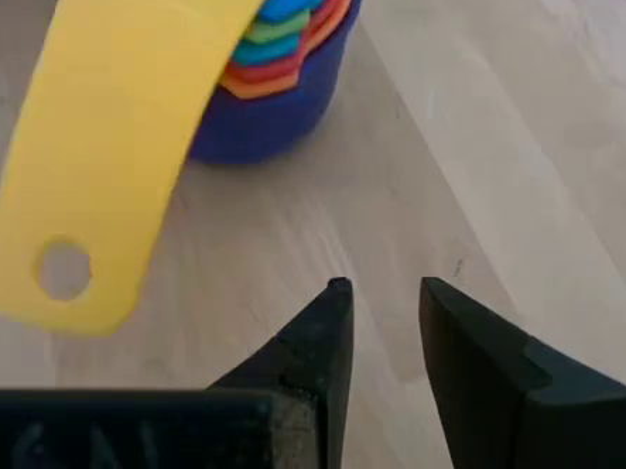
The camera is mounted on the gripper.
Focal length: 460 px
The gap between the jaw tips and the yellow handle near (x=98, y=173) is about 67 mm.
